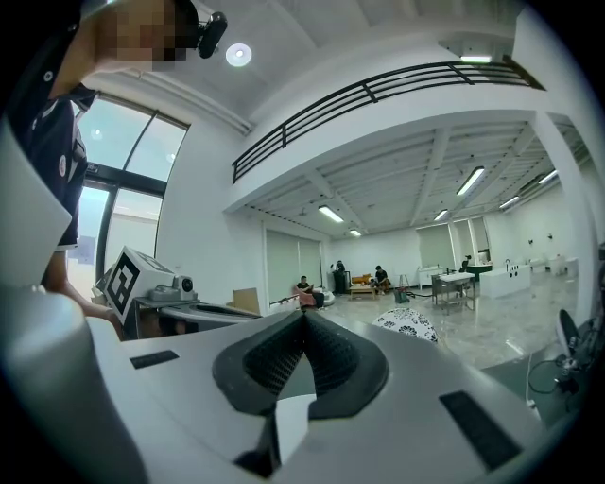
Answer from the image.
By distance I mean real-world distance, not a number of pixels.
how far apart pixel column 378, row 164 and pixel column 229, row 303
That's roughly 12.3 feet.
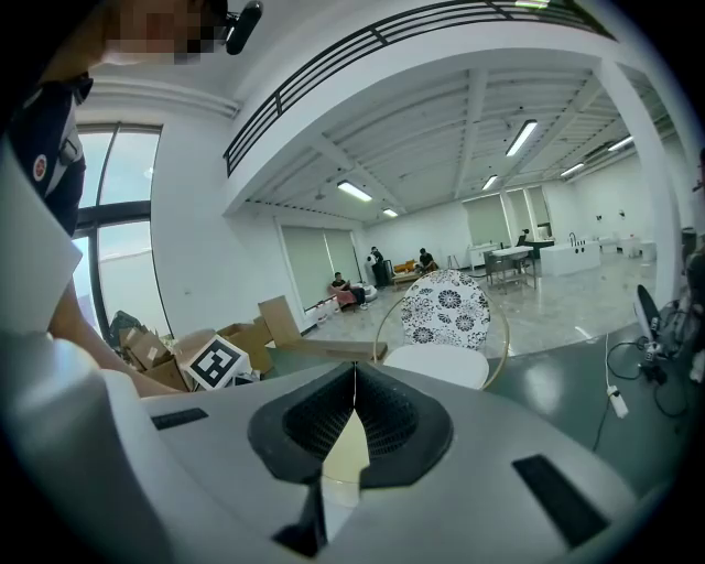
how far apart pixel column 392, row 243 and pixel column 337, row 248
That's roughly 6.5 feet.
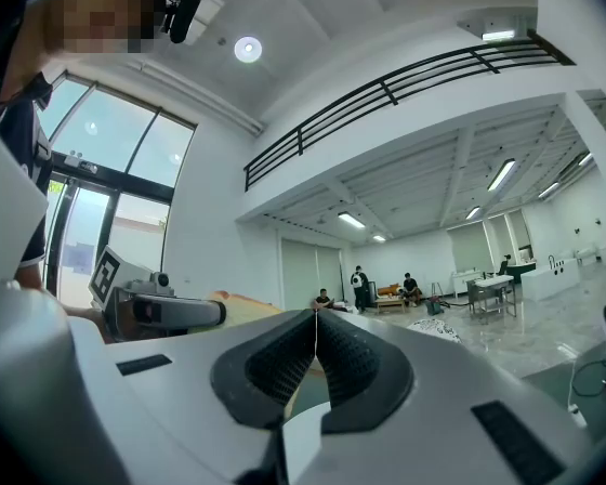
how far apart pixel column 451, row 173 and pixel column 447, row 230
That's roughly 11.5 feet.
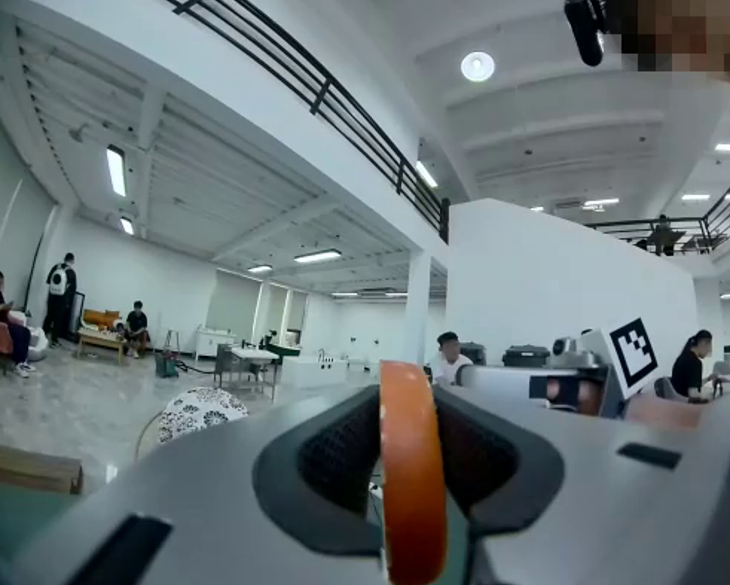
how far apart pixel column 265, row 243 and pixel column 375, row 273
That's roughly 8.3 feet.
